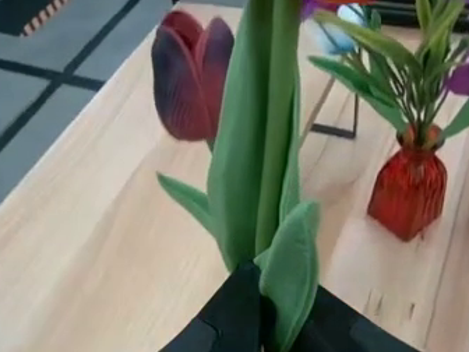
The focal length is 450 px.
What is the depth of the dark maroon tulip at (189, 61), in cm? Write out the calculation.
Real span ≈ 4.2 cm
Edge pixels: (175, 137), (197, 21)
Apparent span = √((197 − 175)² + (137 − 21)²) = 118 px
Depth = focal length × real span ÷ apparent span = 450 × 4.2 ÷ 118 = 16.0 cm
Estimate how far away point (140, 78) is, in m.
0.413
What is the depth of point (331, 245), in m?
0.442
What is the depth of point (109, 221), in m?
0.319
